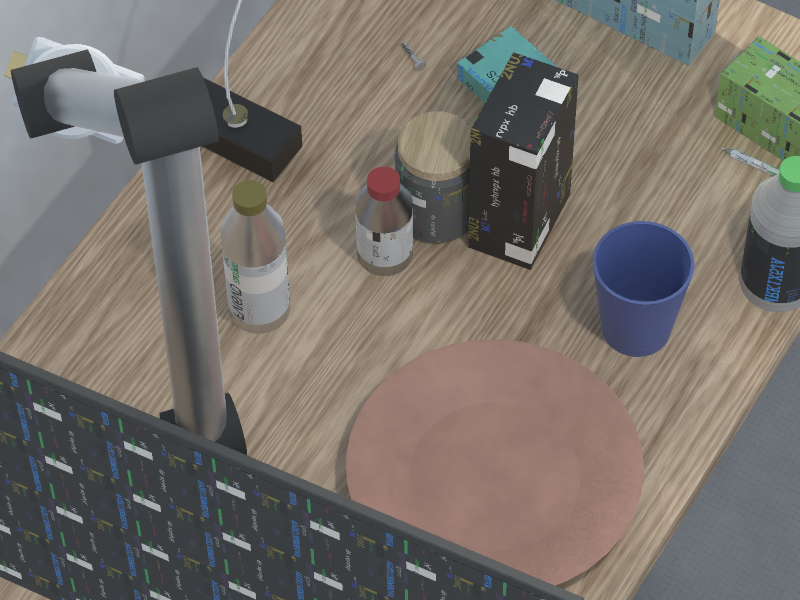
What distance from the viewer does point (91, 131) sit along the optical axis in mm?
2211

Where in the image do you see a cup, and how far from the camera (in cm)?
(643, 277), 257.7 cm

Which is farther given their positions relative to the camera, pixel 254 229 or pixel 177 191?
pixel 254 229

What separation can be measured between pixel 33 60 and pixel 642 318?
60.7 centimetres

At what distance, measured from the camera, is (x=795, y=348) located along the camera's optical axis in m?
3.70

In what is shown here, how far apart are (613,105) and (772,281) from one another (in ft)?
0.92

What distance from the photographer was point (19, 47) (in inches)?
105.02

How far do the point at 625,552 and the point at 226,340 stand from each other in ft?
1.38

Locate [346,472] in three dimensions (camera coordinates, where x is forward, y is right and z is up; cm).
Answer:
(247.7, -4.7, -15.2)

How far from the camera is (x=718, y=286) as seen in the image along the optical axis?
2.61m

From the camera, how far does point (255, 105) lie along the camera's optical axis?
106.00 inches

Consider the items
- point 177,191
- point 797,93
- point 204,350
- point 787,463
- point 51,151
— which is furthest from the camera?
point 787,463

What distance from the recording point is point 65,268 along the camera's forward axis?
8.635 ft

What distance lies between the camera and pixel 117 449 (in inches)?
79.44

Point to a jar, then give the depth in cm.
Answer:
(436,174), 255.3 cm

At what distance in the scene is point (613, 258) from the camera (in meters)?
2.55

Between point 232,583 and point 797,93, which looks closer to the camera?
point 232,583

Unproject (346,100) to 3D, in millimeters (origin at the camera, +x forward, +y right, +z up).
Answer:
(2741, -52, 195)

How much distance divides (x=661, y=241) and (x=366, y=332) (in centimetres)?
28.5
